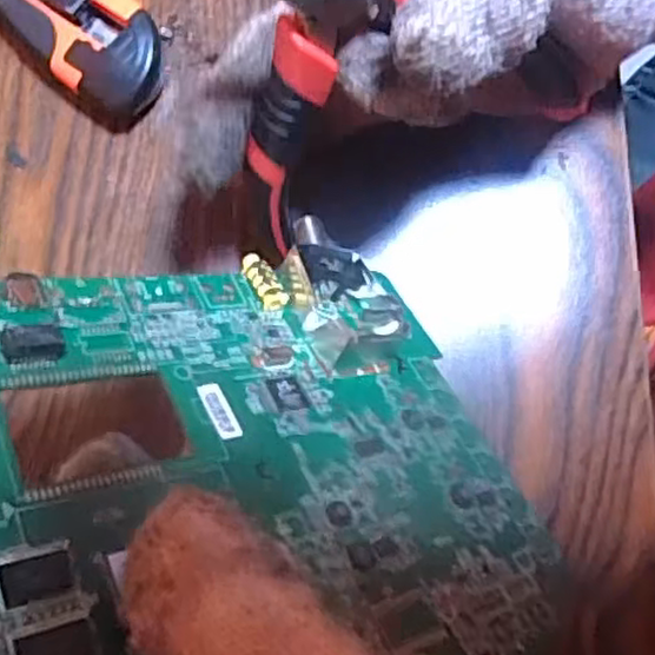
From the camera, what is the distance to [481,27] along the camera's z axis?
0.184 metres

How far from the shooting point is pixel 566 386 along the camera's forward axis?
10.93 inches

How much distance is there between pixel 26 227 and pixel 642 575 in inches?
8.99

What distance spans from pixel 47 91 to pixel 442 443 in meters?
0.183

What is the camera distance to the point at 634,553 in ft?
0.893

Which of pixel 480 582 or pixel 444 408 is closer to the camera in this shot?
pixel 480 582

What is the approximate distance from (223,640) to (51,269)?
167 millimetres

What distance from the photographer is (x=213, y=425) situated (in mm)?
196

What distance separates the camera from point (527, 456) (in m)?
0.274

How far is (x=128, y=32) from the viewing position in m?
0.269

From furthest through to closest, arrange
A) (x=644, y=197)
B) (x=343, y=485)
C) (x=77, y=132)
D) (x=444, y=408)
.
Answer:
(x=644, y=197) > (x=77, y=132) > (x=444, y=408) > (x=343, y=485)

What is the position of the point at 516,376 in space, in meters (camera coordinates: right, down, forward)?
(0.062, 0.014, 0.278)

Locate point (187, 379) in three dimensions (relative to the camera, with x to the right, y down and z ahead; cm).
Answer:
(-3.4, 1.2, 20.2)

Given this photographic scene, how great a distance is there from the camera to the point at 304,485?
7.72 inches

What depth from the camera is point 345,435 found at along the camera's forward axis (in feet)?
0.701

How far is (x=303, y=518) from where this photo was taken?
190 mm

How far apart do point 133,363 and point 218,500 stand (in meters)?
0.055

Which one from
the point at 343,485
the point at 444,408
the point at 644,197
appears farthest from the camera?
the point at 644,197

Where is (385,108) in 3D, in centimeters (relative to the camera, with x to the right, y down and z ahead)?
(1.5, -5.7, 20.6)

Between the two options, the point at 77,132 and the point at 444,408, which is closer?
the point at 444,408

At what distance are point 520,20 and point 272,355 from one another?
106 millimetres

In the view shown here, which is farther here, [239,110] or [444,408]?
[444,408]
